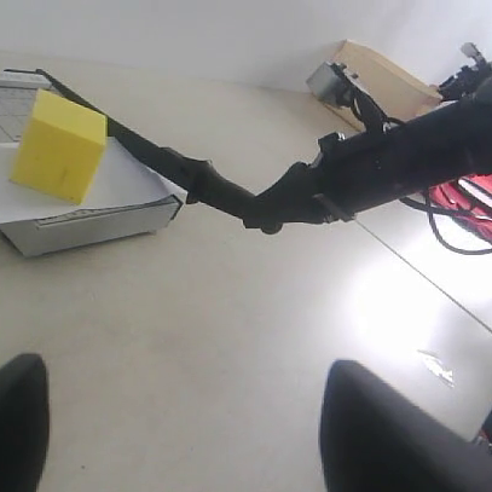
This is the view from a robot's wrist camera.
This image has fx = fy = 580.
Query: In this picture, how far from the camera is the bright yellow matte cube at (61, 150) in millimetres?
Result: I'd say 461 millimeters.
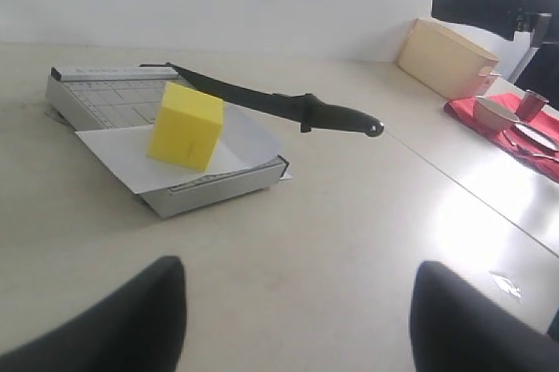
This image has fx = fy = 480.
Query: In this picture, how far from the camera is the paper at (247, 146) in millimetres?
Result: I'd say 577 millimeters.
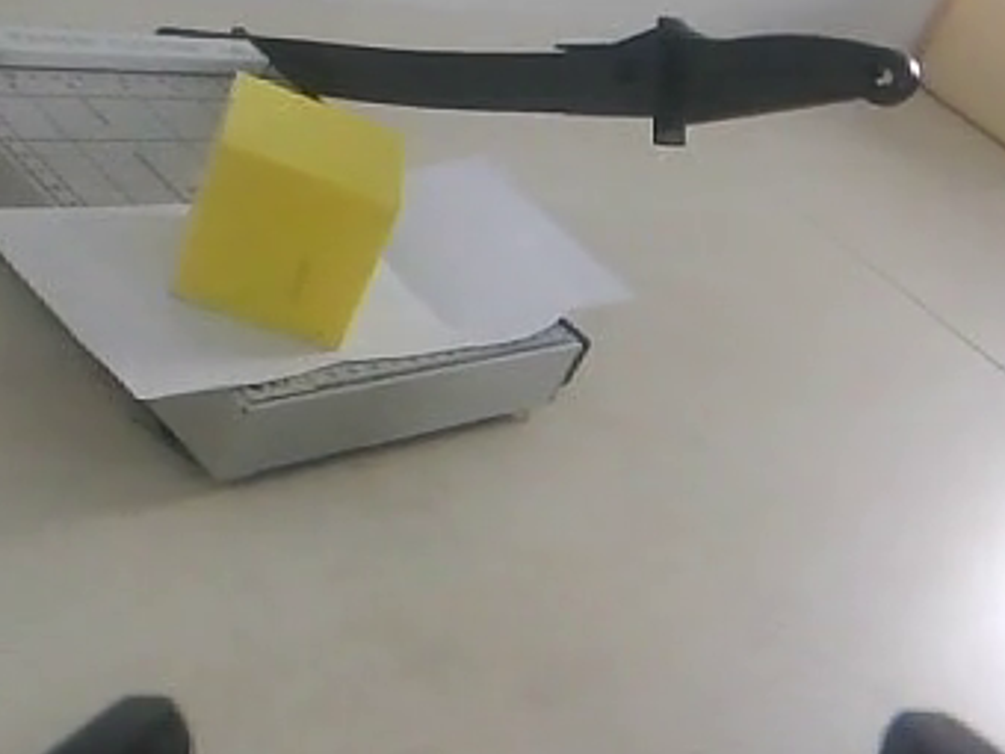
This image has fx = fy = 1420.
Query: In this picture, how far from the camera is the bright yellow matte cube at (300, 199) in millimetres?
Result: I'd say 461 millimeters.
